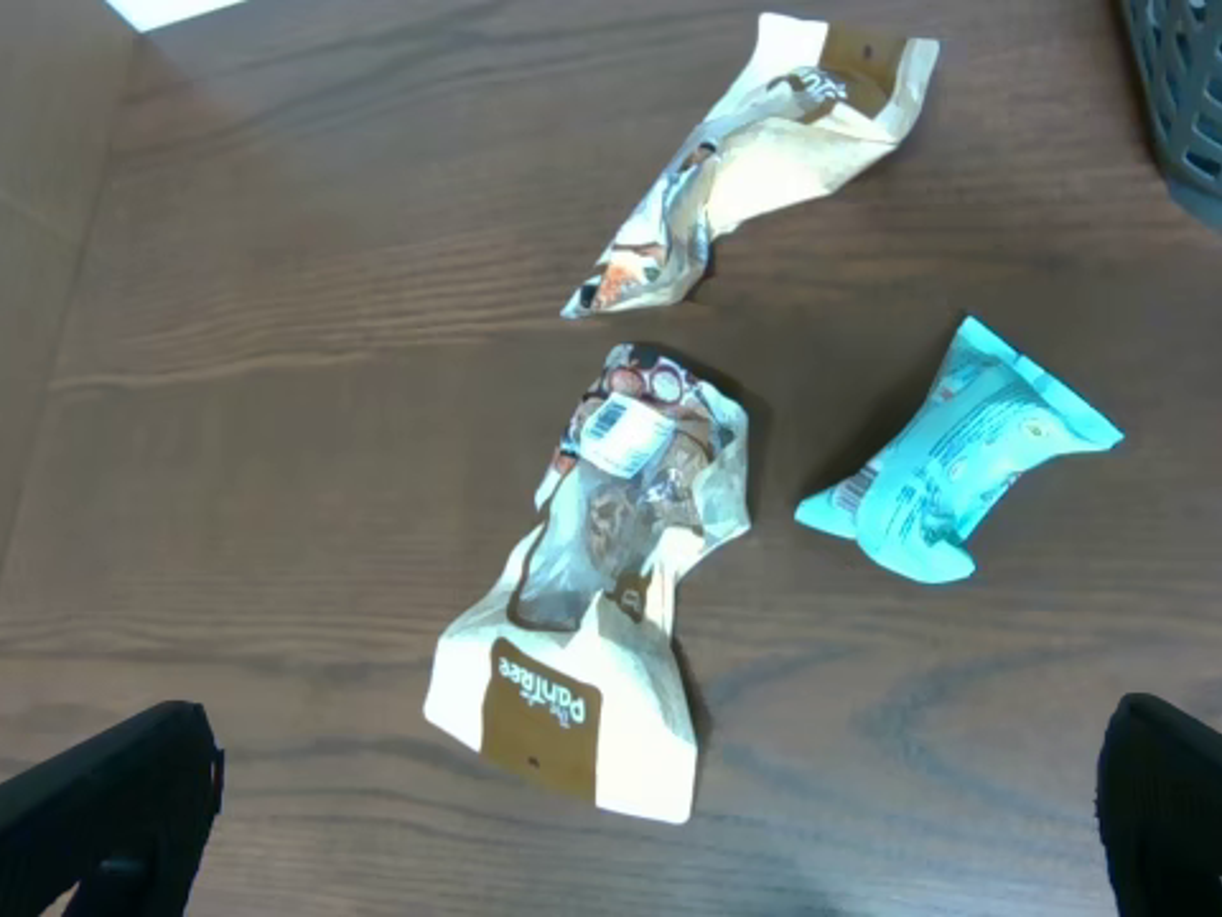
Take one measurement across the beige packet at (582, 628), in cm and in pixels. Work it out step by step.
Real size ≈ 22.1 cm
Opposite edges: (551, 785), (640, 346)
Size in the image = √((640 − 551)² + (785 − 346)²) = 448 px
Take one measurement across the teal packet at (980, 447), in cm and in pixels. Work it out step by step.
Real size ≈ 11.5 cm
Opposite edges: (879, 562), (1048, 372)
Size in the image = √((1048 − 879)² + (562 − 372)²) = 254 px
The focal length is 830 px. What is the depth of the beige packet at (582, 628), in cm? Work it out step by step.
Depth = focal length × real size / size in the image = 830 × 22.1 / 448 = 40.9 cm
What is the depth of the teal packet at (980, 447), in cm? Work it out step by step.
Depth = focal length × real size / size in the image = 830 × 11.5 / 254 = 37.6 cm
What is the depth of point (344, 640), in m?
0.469
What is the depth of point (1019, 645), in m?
0.359
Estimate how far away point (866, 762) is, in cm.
36.4
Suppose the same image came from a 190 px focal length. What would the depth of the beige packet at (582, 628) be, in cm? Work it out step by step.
Depth = focal length × real size / size in the image = 190 × 22.1 / 448 = 9.4 cm
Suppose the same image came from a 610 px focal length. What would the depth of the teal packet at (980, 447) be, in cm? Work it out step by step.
Depth = focal length × real size / size in the image = 610 × 11.5 / 254 = 27.6 cm
